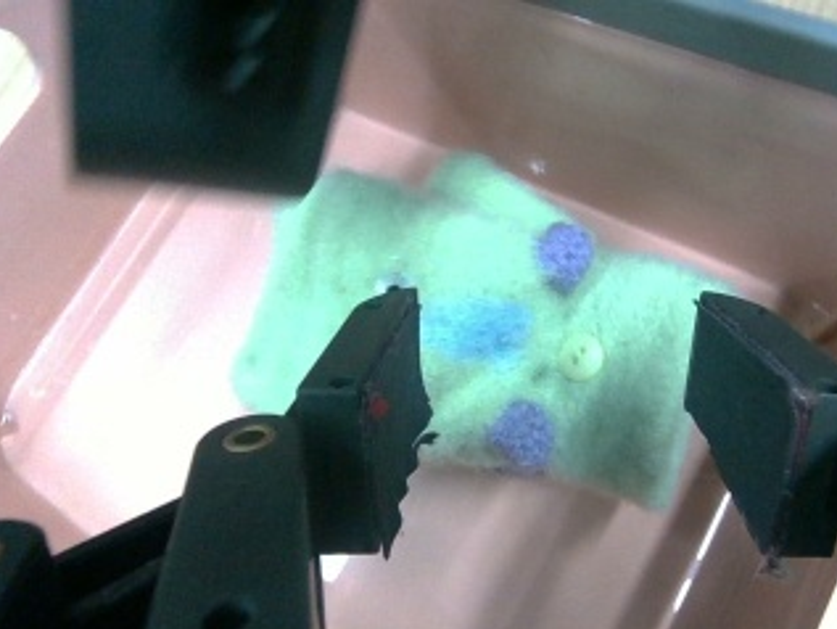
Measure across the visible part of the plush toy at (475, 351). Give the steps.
Real size: about 7.3 cm
Edge pixels: (445, 461), (523, 183)
Apparent size = sqrt((523 - 445)^2 + (461 - 183)^2) = 289 px
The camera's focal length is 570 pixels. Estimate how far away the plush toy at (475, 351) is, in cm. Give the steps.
Distance from the camera = focal length * real size / apparent size = 570 * 7.3 / 289 = 14.4 cm
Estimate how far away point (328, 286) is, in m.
0.135
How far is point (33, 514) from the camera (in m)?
0.184
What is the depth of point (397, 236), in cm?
13.6
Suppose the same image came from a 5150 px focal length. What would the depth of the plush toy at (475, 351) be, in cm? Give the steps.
Distance from the camera = focal length * real size / apparent size = 5150 * 7.3 / 289 = 130.1 cm
